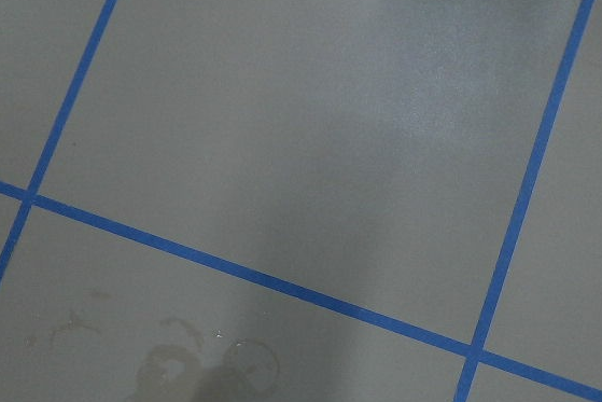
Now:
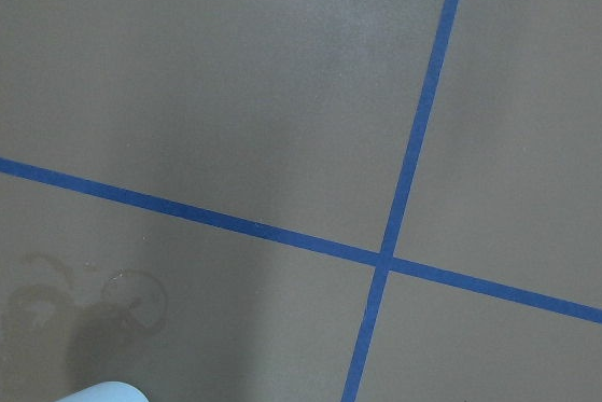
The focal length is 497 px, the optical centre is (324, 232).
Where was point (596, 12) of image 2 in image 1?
out of view
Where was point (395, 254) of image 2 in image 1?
[485, 348]
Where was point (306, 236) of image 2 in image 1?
[405, 324]
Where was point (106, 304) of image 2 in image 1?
[226, 368]
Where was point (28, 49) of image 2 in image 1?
[188, 150]
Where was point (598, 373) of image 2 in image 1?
out of view
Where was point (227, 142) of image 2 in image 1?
[342, 237]
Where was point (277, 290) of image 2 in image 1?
[375, 370]
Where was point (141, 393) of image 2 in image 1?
out of view
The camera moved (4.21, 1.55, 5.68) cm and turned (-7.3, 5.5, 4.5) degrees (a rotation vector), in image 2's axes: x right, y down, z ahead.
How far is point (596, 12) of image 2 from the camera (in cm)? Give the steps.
Same point in image 1: out of view, so can't triangulate
Estimated depth ≈ 35.5 cm
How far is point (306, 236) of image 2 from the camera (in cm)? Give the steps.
Same point in image 1: (405, 324)
Lens distortion: small
Corrected for the turn = (405, 324) rotated by (7.3, -5.5, -4.5) degrees = (360, 254)
Shift in x = 360 - 306 = 54 px
Pixels from centre = 360 - 324 = 36 px
Depth = (focal length × move right - pixels from centre × move ahead) / shift = (497 × 4.21 - 36 × 5.68) / 54 = (2092.37 - 204.48) / 54 = 1887.89 / 54 = 35.0 cm
